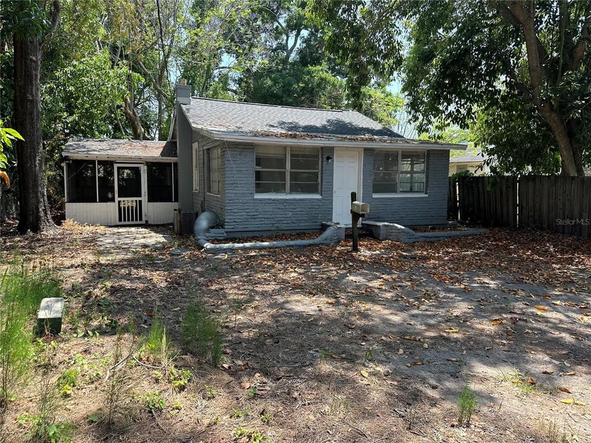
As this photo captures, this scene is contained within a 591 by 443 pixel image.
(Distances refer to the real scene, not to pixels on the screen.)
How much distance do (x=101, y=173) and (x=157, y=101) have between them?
1259cm

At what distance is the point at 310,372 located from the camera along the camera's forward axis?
371 cm

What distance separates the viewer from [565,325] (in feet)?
16.9

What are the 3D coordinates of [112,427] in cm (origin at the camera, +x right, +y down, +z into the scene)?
(-121, 136, 274)

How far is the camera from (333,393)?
335 cm

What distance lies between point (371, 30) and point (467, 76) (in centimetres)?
334

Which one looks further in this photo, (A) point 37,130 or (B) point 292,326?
(A) point 37,130

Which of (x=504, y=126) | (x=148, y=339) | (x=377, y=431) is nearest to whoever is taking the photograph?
(x=377, y=431)

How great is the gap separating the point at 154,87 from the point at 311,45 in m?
12.3

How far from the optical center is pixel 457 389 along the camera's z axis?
11.4ft

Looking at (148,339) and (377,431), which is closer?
(377,431)

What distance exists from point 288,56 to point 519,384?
101 ft

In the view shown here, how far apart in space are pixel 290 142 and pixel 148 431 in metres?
9.23

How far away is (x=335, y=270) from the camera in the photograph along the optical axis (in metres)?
8.05

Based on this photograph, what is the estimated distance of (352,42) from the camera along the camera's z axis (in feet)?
44.0

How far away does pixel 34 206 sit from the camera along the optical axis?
1166cm

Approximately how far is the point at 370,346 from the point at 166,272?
179 inches

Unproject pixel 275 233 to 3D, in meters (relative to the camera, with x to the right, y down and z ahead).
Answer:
(-0.58, 0.33, 11.77)

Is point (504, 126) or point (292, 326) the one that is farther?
point (504, 126)

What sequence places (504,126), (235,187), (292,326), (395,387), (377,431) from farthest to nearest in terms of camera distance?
(504,126) → (235,187) → (292,326) → (395,387) → (377,431)

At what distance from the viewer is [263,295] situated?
6254 millimetres

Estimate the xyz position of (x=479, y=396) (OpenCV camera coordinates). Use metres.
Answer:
(1.48, 1.41, 3.36)

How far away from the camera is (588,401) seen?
3318 mm
